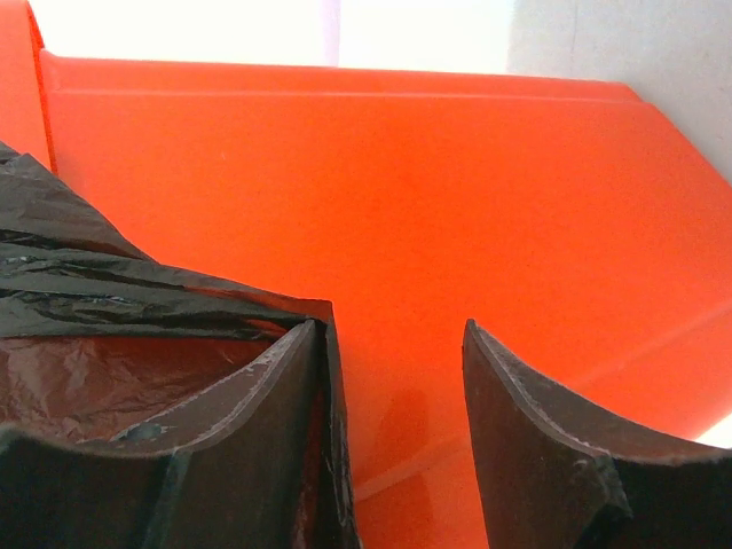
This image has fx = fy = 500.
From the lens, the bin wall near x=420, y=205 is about 20.6 cm away.
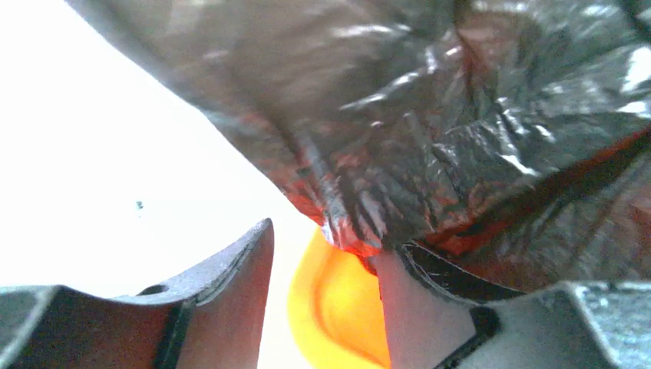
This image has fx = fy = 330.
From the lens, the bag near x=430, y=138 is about 10.4 cm away.
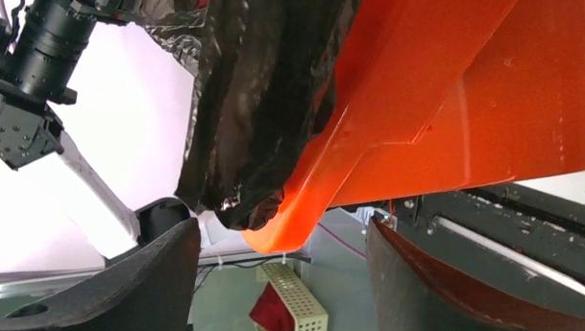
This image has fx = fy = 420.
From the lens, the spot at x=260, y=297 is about 108.6 cm away.
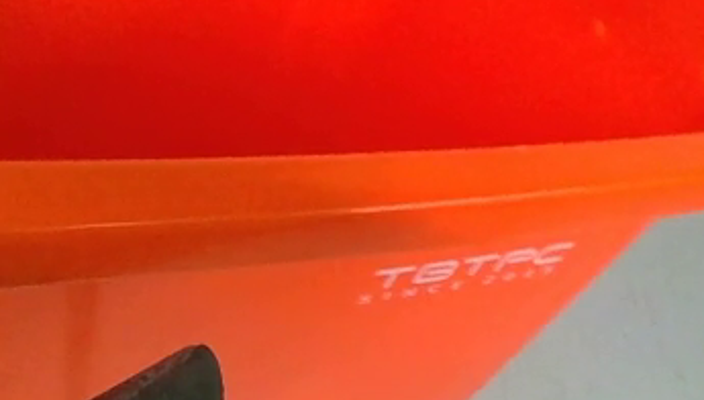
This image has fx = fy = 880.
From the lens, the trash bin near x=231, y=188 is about 19.2 cm away.
